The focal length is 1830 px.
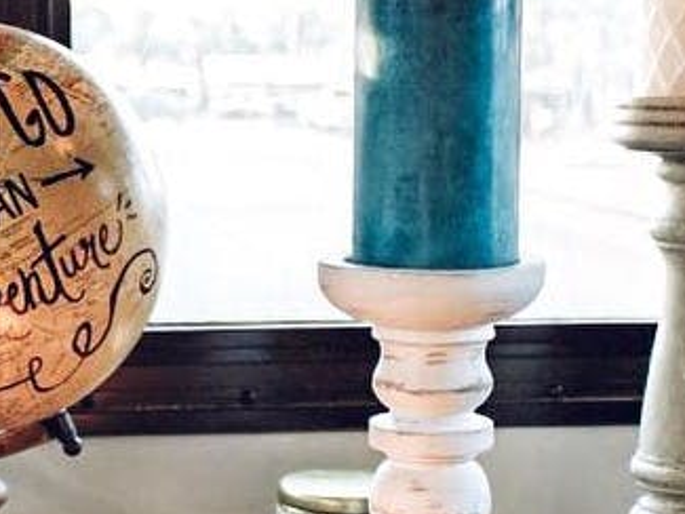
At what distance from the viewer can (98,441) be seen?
143 cm

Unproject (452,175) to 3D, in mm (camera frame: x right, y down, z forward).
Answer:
(60, -45, 1037)

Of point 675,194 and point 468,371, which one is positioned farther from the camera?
point 675,194

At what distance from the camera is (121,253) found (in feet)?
3.61

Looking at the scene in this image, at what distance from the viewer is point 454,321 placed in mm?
1045

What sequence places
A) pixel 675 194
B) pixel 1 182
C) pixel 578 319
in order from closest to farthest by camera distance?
pixel 1 182 < pixel 675 194 < pixel 578 319

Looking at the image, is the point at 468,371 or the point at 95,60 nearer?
the point at 468,371

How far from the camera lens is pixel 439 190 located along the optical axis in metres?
1.04

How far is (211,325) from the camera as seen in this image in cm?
147

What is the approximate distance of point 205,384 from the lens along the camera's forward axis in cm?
145

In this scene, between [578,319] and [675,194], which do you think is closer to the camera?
[675,194]

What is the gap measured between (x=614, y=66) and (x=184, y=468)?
493mm

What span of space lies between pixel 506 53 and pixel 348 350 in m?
0.48

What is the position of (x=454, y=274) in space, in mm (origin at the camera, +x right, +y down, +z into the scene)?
(61, 10, 1032)

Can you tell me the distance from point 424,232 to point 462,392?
0.10 metres

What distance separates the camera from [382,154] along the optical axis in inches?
41.2

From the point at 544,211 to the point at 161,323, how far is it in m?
0.34

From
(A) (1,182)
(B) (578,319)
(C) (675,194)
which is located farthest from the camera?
(B) (578,319)

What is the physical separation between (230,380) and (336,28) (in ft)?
0.99

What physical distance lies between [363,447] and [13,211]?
1.67 ft

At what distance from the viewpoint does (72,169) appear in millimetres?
1072

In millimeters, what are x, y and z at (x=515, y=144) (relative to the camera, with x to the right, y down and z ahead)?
(97, -63, 1067)

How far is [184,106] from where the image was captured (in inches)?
58.8
